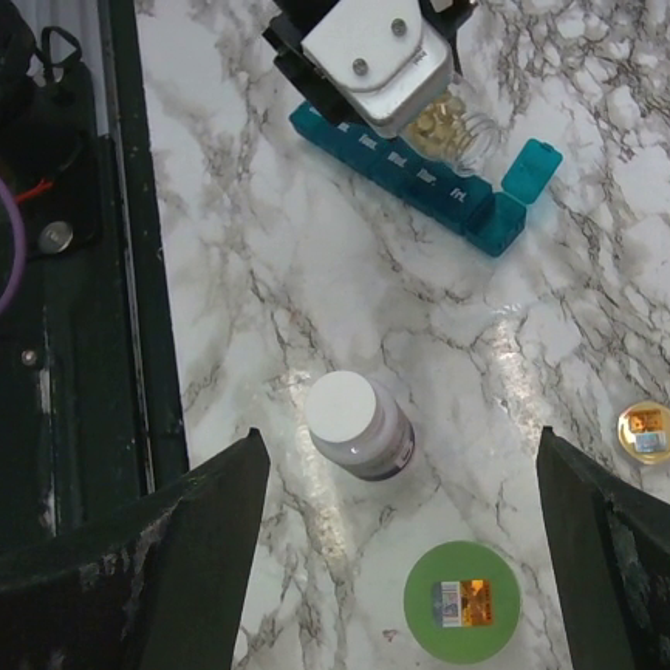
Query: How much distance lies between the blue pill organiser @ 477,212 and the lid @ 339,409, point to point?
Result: About 182 millimeters
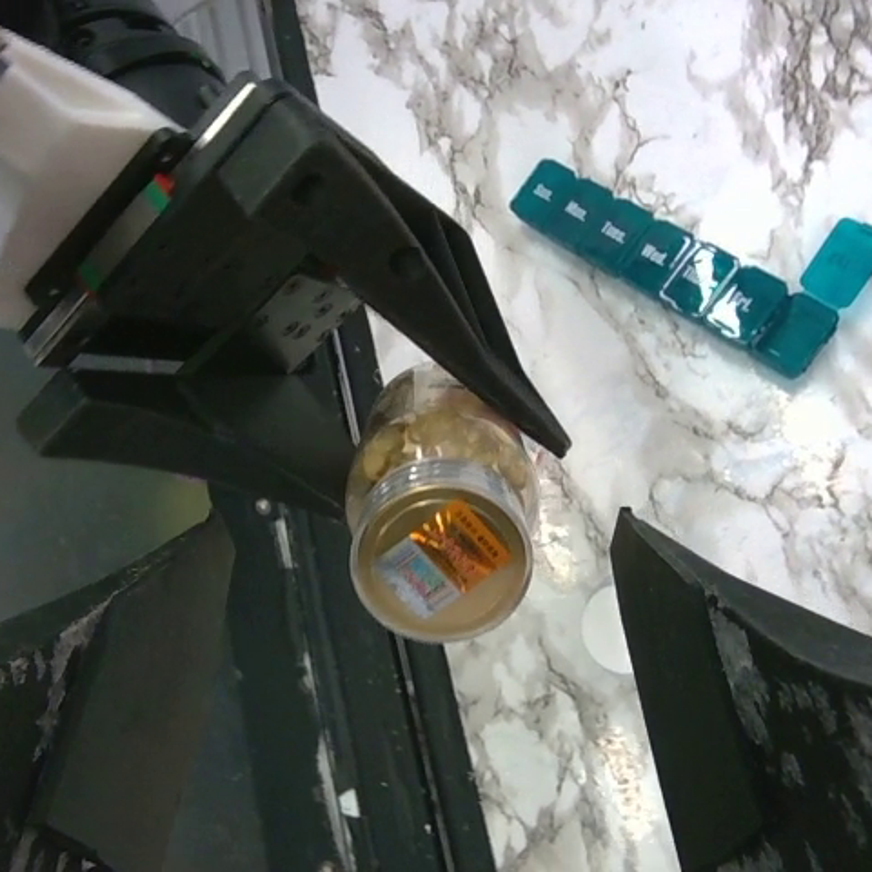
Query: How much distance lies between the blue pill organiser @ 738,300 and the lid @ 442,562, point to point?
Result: About 291 millimeters
